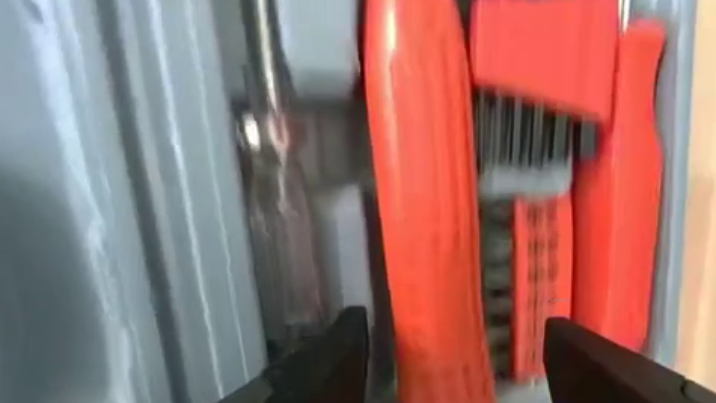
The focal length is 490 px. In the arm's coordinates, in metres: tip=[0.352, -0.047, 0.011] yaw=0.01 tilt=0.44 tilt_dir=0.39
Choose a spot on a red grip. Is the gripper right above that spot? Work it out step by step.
Red grip: at (418, 248)
Spot straight below the gripper: (454, 337)
Offset right in the picture: about -0.009 m
Offset up in the picture: about 0.020 m
Picture right, in the arm's axes = (cos(yaw), sin(yaw)) = (cos(0.01), sin(0.01)) = (1.000, 0.010)
Picture up, in the arm's axes = (-sin(yaw), cos(yaw)) = (-0.010, 1.000)
Move = offset right * picture right + offset up * picture up = -0.009 * (1.000, 0.010) + 0.020 * (-0.010, 1.000) = (-0.009, 0.020) m
Goal = tip + move = (0.352, -0.047) + (-0.009, 0.020) = (0.343, -0.027) m
Length of the move = sqrt((-0.009)^2 + 0.020^2) = 0.022 m
Lined up (within 0.02 m)? 0.022 >= 0.02, so no
